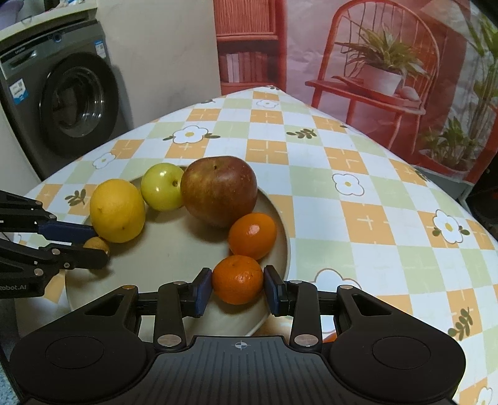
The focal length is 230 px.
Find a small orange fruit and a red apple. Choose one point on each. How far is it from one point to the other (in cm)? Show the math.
Small orange fruit: at (253, 234), depth: about 17.2 cm
Red apple: at (218, 187), depth: about 17.3 cm
Difference in the image plane: about 4.3 cm
Depth difference = 17.3 - 17.2 = 0.1 cm
Total distance = sqrt(difference in the image plane^2 + depth difference^2) = sqrt(4.3^2 + 0.1^2) = 4.3 cm
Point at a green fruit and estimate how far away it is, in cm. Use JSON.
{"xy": [159, 186], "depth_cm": 20.2}
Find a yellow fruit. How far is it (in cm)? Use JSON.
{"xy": [116, 203], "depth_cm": 17.3}
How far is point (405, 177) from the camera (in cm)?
26.8
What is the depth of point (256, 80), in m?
0.636
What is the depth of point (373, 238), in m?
0.205
